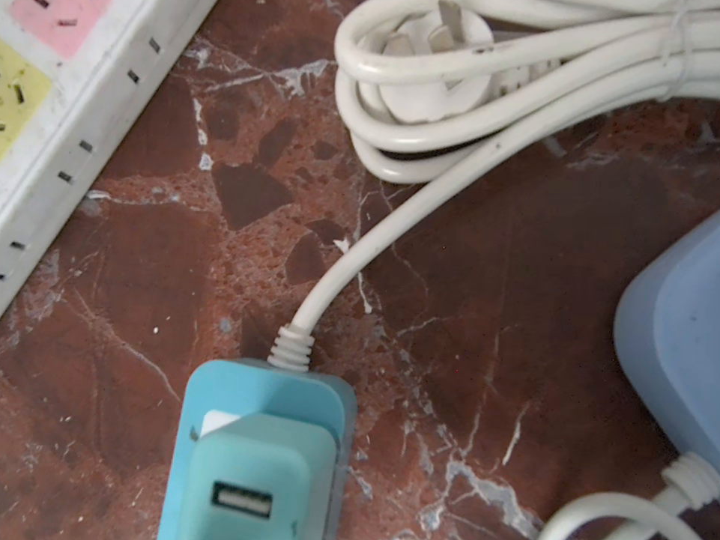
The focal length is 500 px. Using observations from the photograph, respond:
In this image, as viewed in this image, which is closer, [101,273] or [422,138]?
[422,138]

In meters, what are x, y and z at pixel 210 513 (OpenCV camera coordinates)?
(-0.030, 0.046, 0.097)

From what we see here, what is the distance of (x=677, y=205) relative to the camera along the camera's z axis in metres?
0.174

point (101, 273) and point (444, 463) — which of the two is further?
point (101, 273)

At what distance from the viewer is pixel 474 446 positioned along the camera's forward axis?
0.547 feet

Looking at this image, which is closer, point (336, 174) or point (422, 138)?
point (422, 138)

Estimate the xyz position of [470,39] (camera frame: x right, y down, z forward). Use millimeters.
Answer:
(31, -63, 157)

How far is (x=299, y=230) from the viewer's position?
0.602 ft

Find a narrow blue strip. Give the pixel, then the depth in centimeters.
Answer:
[237, 382], 14.6 centimeters

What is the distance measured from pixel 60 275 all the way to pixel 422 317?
14.0cm

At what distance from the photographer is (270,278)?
0.596 feet

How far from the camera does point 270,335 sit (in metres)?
0.178

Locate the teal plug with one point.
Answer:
[248,522]

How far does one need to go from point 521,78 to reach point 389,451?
0.117 m

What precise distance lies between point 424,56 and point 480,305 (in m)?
0.075

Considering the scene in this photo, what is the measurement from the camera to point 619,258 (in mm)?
173

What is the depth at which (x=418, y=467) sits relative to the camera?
16.7 cm

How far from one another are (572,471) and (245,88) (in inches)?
6.66

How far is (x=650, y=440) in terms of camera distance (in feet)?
0.536
